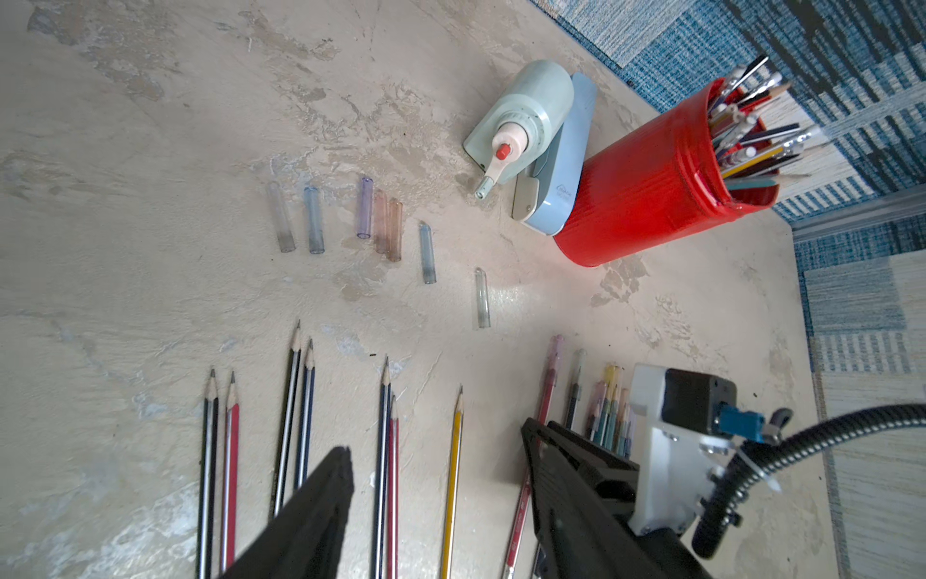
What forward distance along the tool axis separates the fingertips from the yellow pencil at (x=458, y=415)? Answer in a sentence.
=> Depth-wise, along the approach, the yellow pencil at (x=458, y=415) lies in front of the fingers by 11.9 centimeters.
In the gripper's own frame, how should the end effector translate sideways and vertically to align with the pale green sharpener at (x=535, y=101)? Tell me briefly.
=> It's 6.8 centimeters to the right and 9.1 centimeters up.
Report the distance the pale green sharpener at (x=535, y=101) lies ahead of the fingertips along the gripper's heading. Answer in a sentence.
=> Projected onto the approach axis, the distance from the fingertips to the pale green sharpener comes to 21.9 centimeters.
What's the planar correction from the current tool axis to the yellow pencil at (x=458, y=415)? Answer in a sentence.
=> The gripper should go 0.8 centimeters to the right and 11.3 centimeters down.
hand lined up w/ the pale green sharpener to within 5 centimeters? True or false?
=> False
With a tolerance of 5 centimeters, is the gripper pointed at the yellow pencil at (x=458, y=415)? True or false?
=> False
